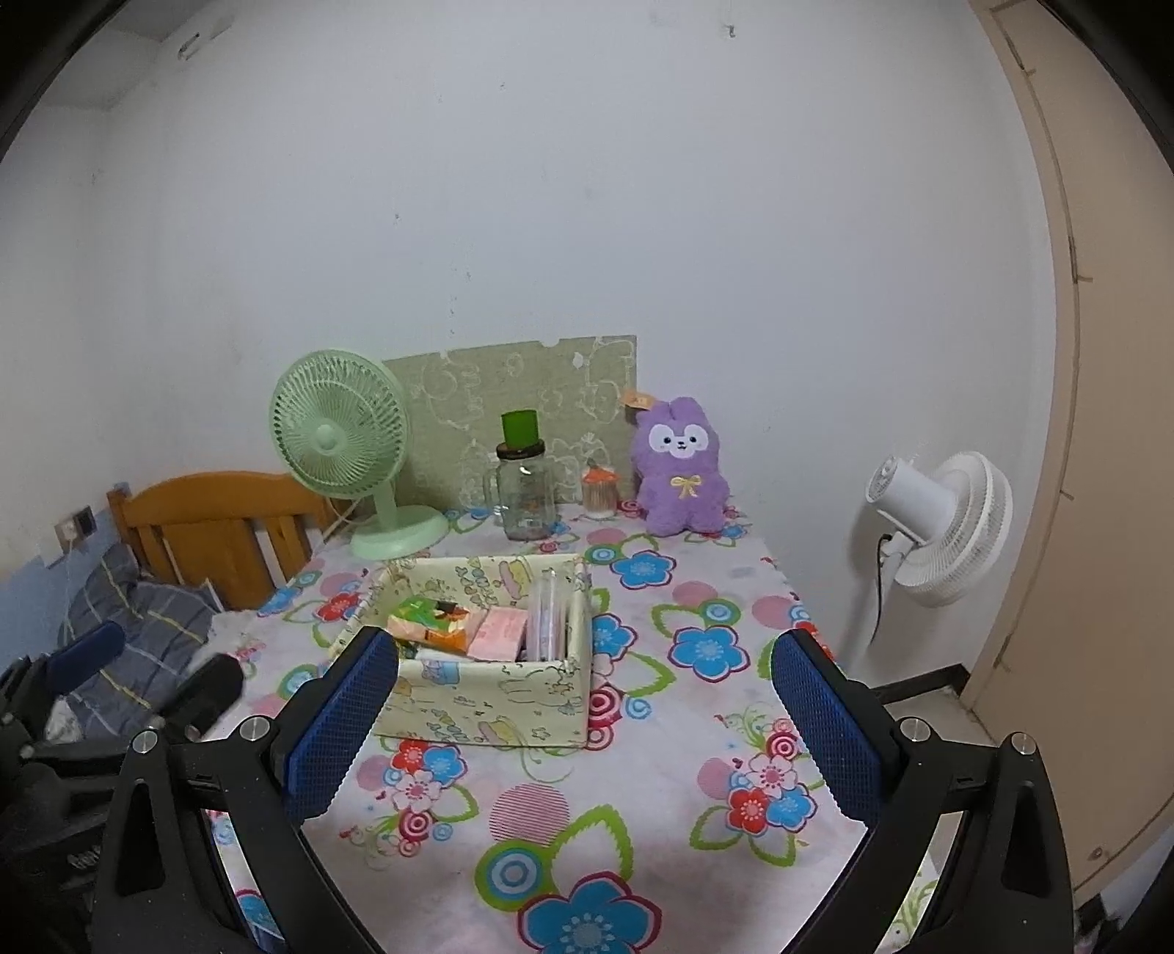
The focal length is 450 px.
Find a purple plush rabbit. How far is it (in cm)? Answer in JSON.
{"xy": [674, 445], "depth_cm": 65.8}
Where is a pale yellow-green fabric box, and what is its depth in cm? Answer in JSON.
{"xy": [462, 700], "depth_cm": 30.1}
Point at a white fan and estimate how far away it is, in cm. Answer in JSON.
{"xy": [952, 518], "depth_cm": 56.8}
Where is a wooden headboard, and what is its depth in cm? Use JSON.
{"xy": [202, 518], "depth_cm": 80.5}
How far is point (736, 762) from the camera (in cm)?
29.2
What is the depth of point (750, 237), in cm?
61.8
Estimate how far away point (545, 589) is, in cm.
36.4
